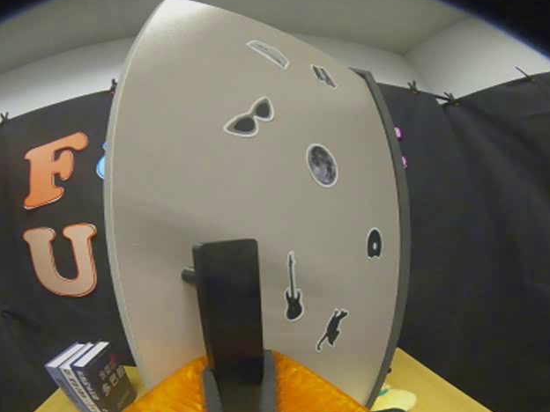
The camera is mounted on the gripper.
> Please tell me whether the spot at pixel (110,389) or the spot at pixel (453,251) is farther from the camera.
Options: the spot at pixel (110,389) | the spot at pixel (453,251)
the spot at pixel (453,251)
> Say the depth of the spot at pixel (432,406).
Options: 10.9 inches | 20.0 inches
20.0 inches
> Say the depth of the spot at pixel (20,261).
Options: 29.3 inches | 245.8 inches | 121.0 inches | 59.5 inches
29.3 inches
> The spot at pixel (31,369) — depth?
Options: 7.9 inches | 25.4 inches | 14.2 inches | 4.4 inches
25.4 inches
> How far does the spot at pixel (442,303) lie from the point of view of this shot?
Options: 66.3 inches | 38.3 inches | 114.9 inches
38.3 inches
> Depth of the spot at pixel (31,290) from the viewer?
Options: 7.1 inches | 58.5 inches | 28.9 inches | 14.3 inches
28.9 inches
